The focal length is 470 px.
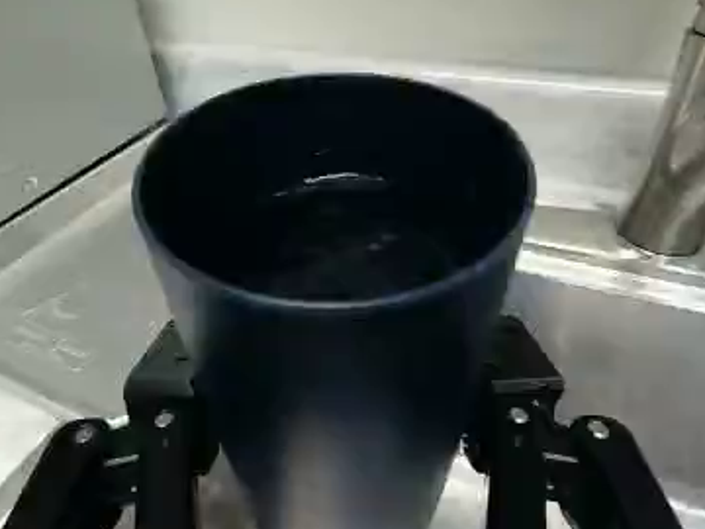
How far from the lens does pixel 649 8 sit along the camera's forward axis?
346 mm

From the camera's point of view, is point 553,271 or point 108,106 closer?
point 553,271

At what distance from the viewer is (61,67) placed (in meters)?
0.373

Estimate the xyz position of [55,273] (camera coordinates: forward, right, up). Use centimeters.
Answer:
(36.8, -23.8, -0.7)

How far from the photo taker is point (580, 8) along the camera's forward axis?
1.183 feet

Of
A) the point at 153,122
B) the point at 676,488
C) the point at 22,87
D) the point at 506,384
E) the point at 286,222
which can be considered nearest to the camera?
the point at 506,384

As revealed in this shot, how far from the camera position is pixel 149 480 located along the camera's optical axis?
4.36 inches

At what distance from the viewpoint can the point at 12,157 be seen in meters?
0.358

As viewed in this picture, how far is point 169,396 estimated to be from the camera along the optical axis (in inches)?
4.84

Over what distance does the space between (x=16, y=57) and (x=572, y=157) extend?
46.5 centimetres

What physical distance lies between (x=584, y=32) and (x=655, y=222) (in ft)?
0.553

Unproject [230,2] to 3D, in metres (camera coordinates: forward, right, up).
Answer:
(0.462, -0.129, 0.274)

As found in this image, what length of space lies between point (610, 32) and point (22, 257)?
51.0 centimetres

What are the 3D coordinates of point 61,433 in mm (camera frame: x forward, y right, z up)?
(123, -76, -44)

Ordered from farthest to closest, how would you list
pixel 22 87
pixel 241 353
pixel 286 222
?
pixel 22 87 → pixel 286 222 → pixel 241 353

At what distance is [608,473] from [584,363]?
28.9cm

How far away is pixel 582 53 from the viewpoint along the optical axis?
1.252 ft

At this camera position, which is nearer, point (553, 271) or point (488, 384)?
point (488, 384)

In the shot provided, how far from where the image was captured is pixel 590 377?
0.381 metres

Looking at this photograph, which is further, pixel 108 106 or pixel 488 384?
pixel 108 106

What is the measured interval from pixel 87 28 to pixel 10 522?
0.419 m

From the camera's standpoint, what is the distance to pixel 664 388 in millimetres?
361

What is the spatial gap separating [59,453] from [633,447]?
0.140 m
